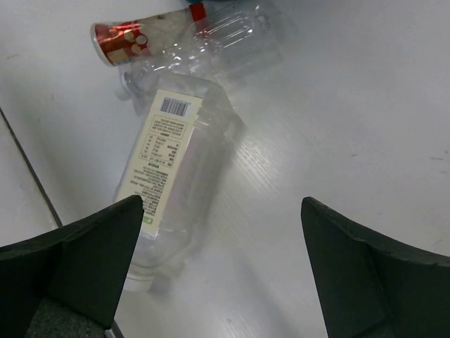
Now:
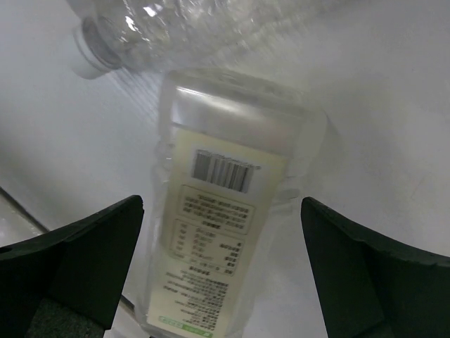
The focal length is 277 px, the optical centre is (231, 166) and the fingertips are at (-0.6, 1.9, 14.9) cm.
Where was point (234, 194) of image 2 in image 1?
[178, 117]
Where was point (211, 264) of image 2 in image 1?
[161, 159]
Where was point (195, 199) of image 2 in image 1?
[159, 121]
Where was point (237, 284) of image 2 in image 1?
[173, 173]
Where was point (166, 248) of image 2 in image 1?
[139, 152]
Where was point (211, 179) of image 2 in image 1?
[168, 110]
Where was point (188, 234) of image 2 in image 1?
[152, 142]
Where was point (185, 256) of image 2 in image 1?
[148, 156]
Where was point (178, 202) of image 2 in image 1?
[151, 124]
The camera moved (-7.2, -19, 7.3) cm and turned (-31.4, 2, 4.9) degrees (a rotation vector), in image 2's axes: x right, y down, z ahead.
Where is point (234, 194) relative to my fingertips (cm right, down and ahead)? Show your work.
Match in image 1: (178, 117)
Lens distortion: small
Corrected for the turn = (178, 117) rotated by (31.4, -2, -4.9) degrees = (136, -72)
Shift in y = -72 - 194 = -266 px
Pixels from centre = -72 - 166 = -238 px
Depth = (focal length · move down - pixels from centre · move ahead) / shift = (277 · (-19) - (-238) · 7.3) / (-266) = (-5263 - (-1737.4)) / (-266) = -3525.6 / (-266) = 13.3 cm
Right of the camera = (x - centre x) · depth / focal length = (234 - 231) · 13.3 / 277 = 0.1 cm
Down from the camera = (y - centre y) · depth / focal length = (194 - 166) · 13.3 / 277 = 1.3 cm
From the fingertips = (right, down, depth) - fingertips = (0.1, 1.3, 13.3) - (-0.6, 1.9, 14.9) = (0.7, -0.6, -1.6) cm
Between the fingers? maybe
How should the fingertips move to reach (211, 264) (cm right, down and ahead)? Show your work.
Match in image 1: (161, 159)
Lens distortion: small
Corrected for the turn = (161, 159) rotated by (31.4, -2, -4.9) degrees = (129, -5)
Shift in y = -5 - 264 = -269 px
Pixels from centre = -5 - 166 = -171 px
Depth = (focal length · move down - pixels from centre · move ahead) / shift = (277 · (-19) - (-171) · 7.3) / (-269) = (-5263 - (-1248.3)) / (-269) = -4014.7 / (-269) = 14.9 cm
Right of the camera = (x - centre x) · depth / focal length = (211 - 231) · 14.9 / 277 = -1.1 cm
Down from the camera = (y - centre y) · depth / focal length = (264 - 166) · 14.9 / 277 = 5.3 cm
From the fingertips = (right, down, depth) - fingertips = (-1.1, 5.3, 14.9) - (-0.6, 1.9, 14.9) = (-0.5, 3.4, 0.0) cm
Between the fingers? no
